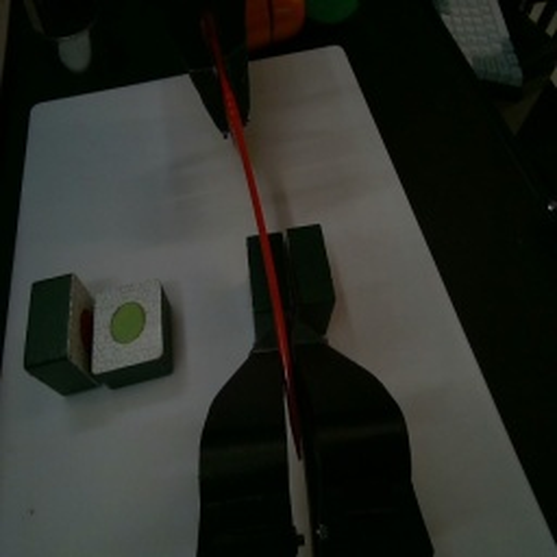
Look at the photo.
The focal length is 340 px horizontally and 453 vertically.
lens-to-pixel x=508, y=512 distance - 14.9 centimetres
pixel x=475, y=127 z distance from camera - 24.8 centimetres
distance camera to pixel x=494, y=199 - 22.0 centimetres
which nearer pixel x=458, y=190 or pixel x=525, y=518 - Pixel x=525, y=518
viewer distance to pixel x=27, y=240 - 21.2 centimetres
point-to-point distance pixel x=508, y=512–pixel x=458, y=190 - 14.6 centimetres
